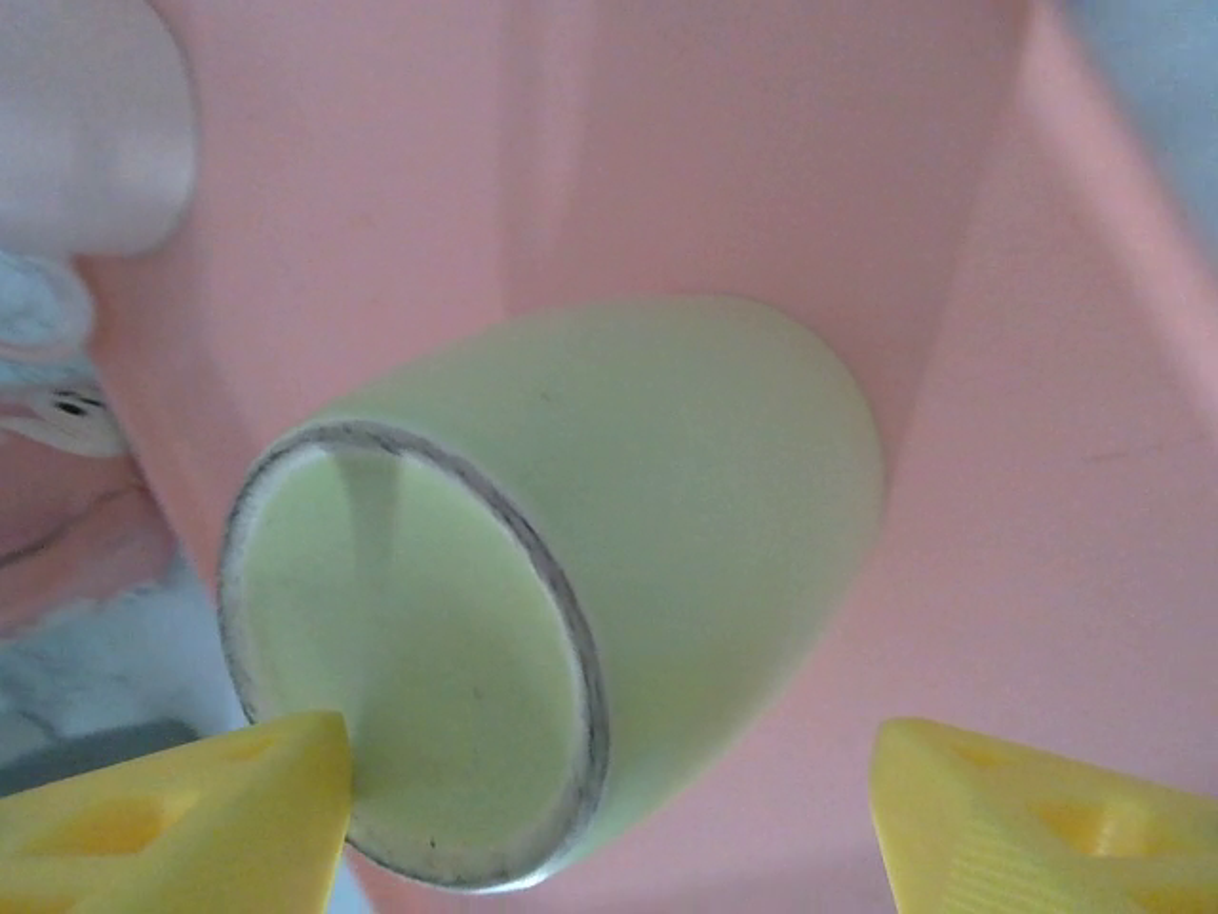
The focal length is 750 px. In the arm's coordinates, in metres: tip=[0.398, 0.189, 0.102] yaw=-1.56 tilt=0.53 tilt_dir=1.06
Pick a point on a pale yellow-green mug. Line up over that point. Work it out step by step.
Pale yellow-green mug: at (560, 547)
Going straight down, the gripper lands at: (613, 752)
Offset right in the image ≈ 0.000 m
Offset up in the image ≈ 0.030 m
Image right, in the arm's axes = (cos(yaw), sin(yaw)) = (cos(-1.56), sin(-1.56)) = (0.011, -1.000)
Image up, in the arm's axes = (-sin(yaw), cos(yaw)) = (1.000, 0.011)
Move = offset right × image right + offset up × image up = 0.000 × (0.011, -1.000) + 0.030 × (1.000, 0.011) = (0.030, 0.000) m
New position = tip + move = (0.398, 0.189) + (0.030, 0.000) = (0.428, 0.189) m
Length of the move = √(0.030² + 0.000²) = 0.030 m
Lined up before moving (within 0.02 m)? 0.030 ≥ 0.02, so no
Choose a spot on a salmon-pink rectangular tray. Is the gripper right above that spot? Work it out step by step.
Salmon-pink rectangular tray: at (920, 176)
Going straight down, the gripper lands at: (613, 752)
Offset right in the image ≈ 0.023 m
Offset up in the image ≈ 0.081 m
Image right, in the arm's axes = (cos(yaw), sin(yaw)) = (cos(-1.56), sin(-1.56)) = (0.011, -1.000)
Image up, in the arm's axes = (-sin(yaw), cos(yaw)) = (1.000, 0.011)
Move = offset right × image right + offset up × image up = 0.023 × (0.011, -1.000) + 0.081 × (1.000, 0.011) = (0.081, -0.022) m
New position = tip + move = (0.398, 0.189) + (0.081, -0.022) = (0.479, 0.167) m
Length of the move = √(0.081² + (-0.022)²) = 0.084 m
Lined up (within 0.02 m)? 0.084 ≥ 0.02, so no
